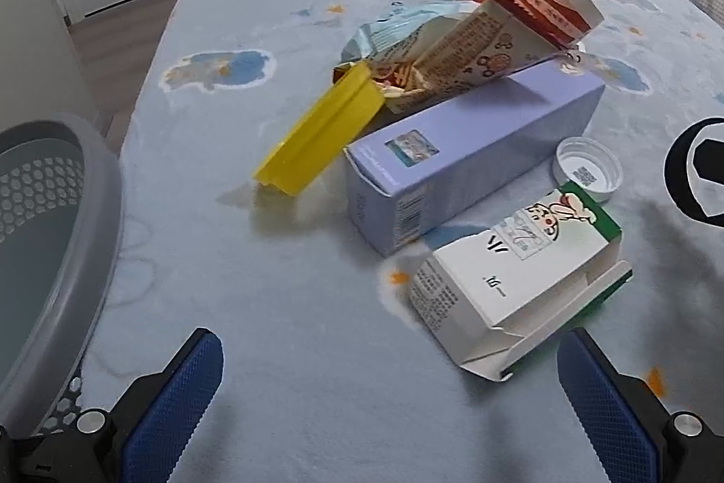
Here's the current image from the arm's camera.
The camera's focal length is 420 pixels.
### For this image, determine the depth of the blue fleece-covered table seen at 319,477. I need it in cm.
12.9 centimetres

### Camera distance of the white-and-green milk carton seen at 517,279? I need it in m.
0.147 metres

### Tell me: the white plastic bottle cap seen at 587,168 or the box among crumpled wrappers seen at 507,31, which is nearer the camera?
the box among crumpled wrappers

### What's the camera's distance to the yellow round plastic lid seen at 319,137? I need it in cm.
15.6 centimetres

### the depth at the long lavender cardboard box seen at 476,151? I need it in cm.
16.5 centimetres

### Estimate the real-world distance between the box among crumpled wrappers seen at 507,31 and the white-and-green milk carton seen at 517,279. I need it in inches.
4.0 inches

